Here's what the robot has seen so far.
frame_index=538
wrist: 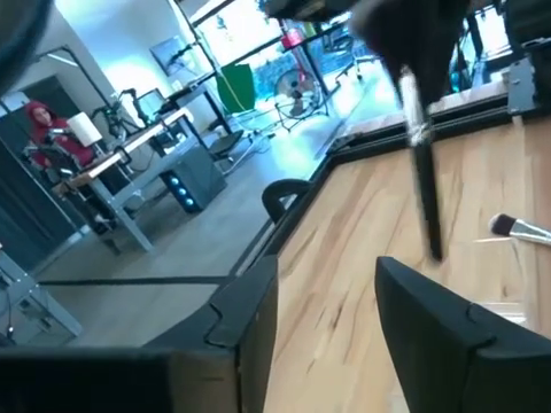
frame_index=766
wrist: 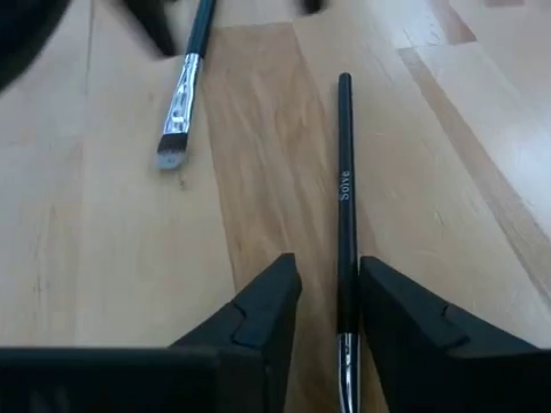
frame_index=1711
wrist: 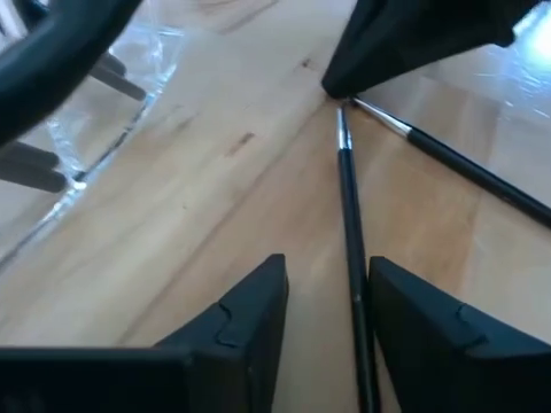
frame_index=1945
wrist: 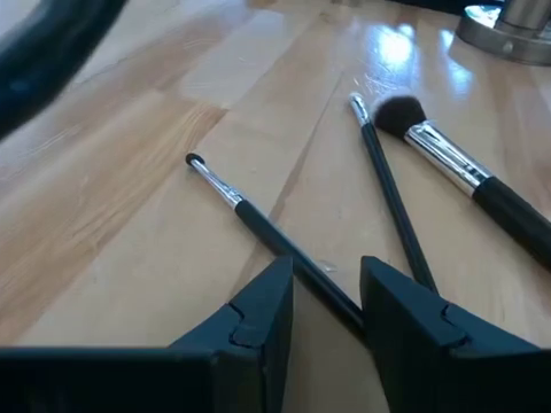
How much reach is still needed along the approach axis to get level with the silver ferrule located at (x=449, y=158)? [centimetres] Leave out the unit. 6.7
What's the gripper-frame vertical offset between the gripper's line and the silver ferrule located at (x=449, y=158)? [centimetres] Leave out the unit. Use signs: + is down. -2.0
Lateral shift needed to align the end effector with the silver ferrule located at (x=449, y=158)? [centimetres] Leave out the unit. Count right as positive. 5.8
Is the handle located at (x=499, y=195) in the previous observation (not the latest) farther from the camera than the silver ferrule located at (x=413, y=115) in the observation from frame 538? no
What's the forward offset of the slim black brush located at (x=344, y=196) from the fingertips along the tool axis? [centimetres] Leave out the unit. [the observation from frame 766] 1.0
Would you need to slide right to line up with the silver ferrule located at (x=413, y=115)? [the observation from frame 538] yes
